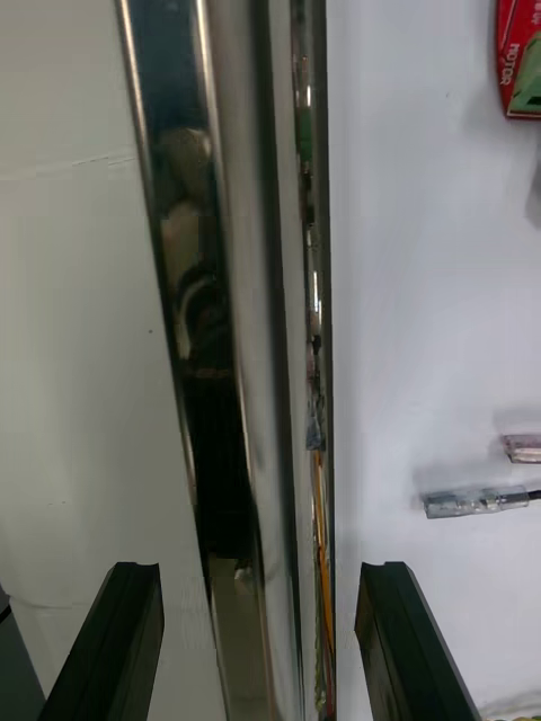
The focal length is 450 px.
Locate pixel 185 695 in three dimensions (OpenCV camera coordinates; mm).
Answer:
(-26, 117, 152)

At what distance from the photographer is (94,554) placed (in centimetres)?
13.2

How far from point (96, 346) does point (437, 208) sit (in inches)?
3.19

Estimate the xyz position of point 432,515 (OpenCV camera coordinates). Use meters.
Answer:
(0.042, 0.038, 0.109)

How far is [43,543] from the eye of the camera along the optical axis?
0.13m

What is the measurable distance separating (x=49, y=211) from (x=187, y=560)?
0.10 m

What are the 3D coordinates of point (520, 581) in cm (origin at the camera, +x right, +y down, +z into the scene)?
(7.0, 6.0, 11.9)

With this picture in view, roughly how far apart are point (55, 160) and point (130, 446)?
0.226ft

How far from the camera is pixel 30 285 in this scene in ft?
0.33

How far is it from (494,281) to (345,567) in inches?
3.29

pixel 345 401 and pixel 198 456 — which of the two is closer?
pixel 198 456

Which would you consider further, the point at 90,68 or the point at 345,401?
the point at 345,401

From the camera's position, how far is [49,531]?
130 millimetres

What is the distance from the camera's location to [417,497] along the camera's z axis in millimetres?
112

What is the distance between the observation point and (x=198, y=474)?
0.08m

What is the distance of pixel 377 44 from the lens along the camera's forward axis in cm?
7.9

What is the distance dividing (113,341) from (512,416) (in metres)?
0.09

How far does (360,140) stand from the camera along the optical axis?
8.5 cm

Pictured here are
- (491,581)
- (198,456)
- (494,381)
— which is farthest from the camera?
(491,581)

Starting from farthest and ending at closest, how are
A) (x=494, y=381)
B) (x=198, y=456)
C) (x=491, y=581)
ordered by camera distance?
(x=491, y=581)
(x=494, y=381)
(x=198, y=456)

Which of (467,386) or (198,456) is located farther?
(467,386)

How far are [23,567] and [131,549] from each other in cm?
3.8

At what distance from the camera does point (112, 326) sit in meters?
0.10
